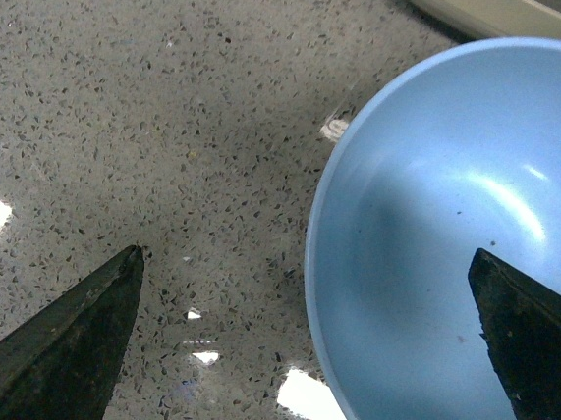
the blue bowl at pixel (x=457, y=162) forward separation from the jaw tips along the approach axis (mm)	60
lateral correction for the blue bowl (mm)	65 to the right
